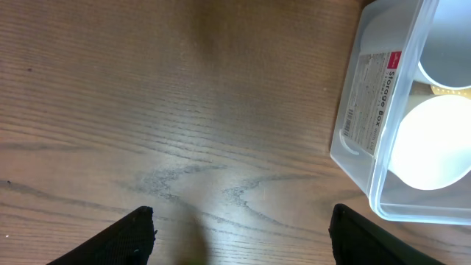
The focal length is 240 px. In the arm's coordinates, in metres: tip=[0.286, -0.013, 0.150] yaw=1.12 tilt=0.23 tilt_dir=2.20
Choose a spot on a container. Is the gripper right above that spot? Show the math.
Container: at (364, 118)
Where the gripper would land: (219, 126)
Error right in the picture ≈ 0.123 m
Error up in the picture ≈ 0.017 m
Picture right, in the arm's axes = (cos(yaw), sin(yaw)) = (cos(1.12), sin(1.12)) = (0.436, 0.900)
Picture up, in the arm's axes = (-sin(yaw), cos(yaw)) = (-0.900, 0.436)
Move = error right × picture right + error up × picture up = 0.123 × (0.436, 0.900) + 0.017 × (-0.900, 0.436) = (0.038, 0.118) m
Goal = tip + move = (0.286, -0.013) + (0.038, 0.118) = (0.324, 0.105) m
Distance to move = √(0.038² + 0.118²) = 0.124 m
Lined up (within 0.02 m)? 0.124 ≥ 0.02, so no
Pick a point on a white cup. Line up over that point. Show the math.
White cup: at (434, 143)
Where the gripper would land: (219, 126)
Error right in the picture ≈ 0.162 m
Error up in the picture ≈ 0.004 m
Picture right, in the arm's axes = (cos(yaw), sin(yaw)) = (cos(1.12), sin(1.12)) = (0.436, 0.900)
Picture up, in the arm's axes = (-sin(yaw), cos(yaw)) = (-0.900, 0.436)
Move = error right × picture right + error up × picture up = 0.162 × (0.436, 0.900) + 0.004 × (-0.900, 0.436) = (0.067, 0.148) m
Goal = tip + move = (0.286, -0.013) + (0.067, 0.148) = (0.353, 0.135) m
Distance to move = √(0.067² + 0.148²) = 0.162 m
Lined up to begin with (within 0.02 m)? 0.162 ≥ 0.02, so no
